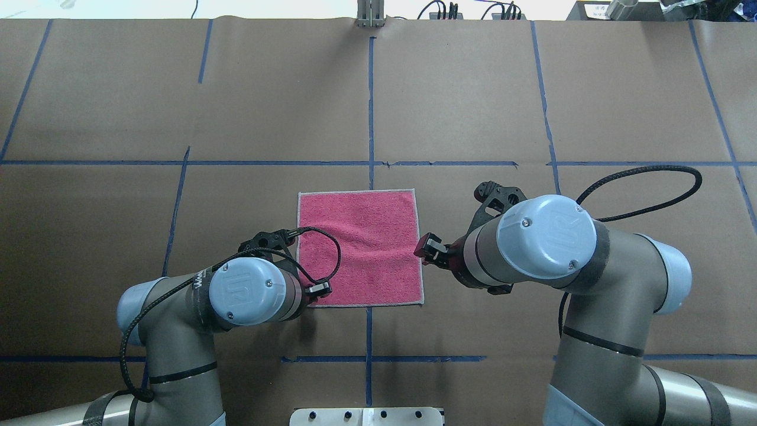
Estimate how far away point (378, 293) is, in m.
0.798
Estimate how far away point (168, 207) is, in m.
0.856
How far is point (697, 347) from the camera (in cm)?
76.9
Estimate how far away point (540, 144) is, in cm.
92.1
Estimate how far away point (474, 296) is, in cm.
79.7
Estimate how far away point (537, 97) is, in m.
0.969
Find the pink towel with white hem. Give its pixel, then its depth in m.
(361, 242), 0.829 m
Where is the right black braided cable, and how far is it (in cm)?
(609, 179), 91.7 cm
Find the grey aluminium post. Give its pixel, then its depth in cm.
(370, 13), 98.9 cm
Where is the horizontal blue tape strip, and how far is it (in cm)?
(3, 161), 89.0 cm
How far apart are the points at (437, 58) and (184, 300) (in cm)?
79.4
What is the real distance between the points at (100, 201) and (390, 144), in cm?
61.9
